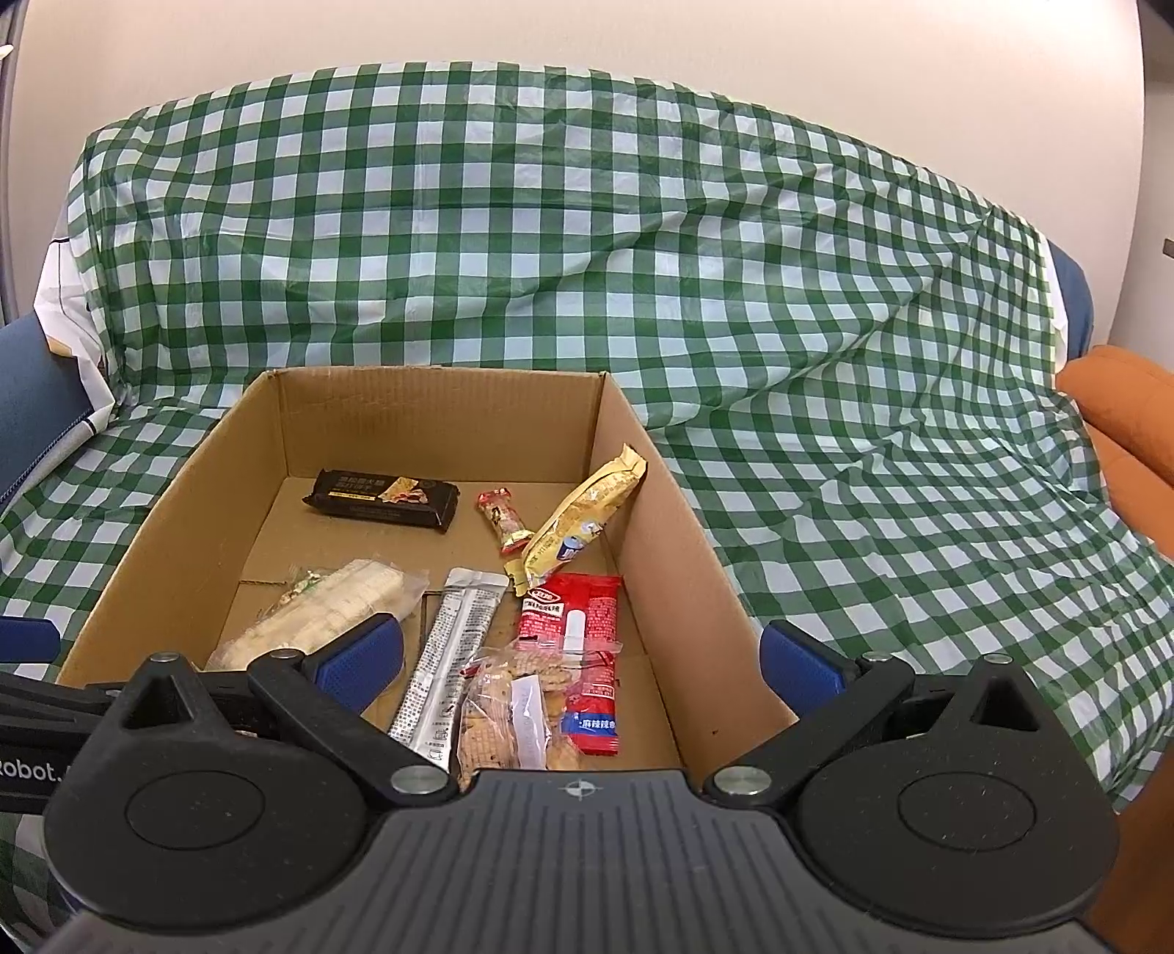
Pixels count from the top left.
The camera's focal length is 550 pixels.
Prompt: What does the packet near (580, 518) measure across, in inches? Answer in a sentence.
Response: The physical width of the packet near (580, 518) comes out to 1.3 in.

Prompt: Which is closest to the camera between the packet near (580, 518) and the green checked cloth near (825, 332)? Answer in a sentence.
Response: Weighing the packet near (580, 518) against the green checked cloth near (825, 332) for camera distance, the nearer is the packet.

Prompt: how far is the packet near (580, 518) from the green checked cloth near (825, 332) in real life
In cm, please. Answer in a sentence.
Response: A straight line from the green checked cloth near (825, 332) to the packet near (580, 518) would be 48.3 cm long.

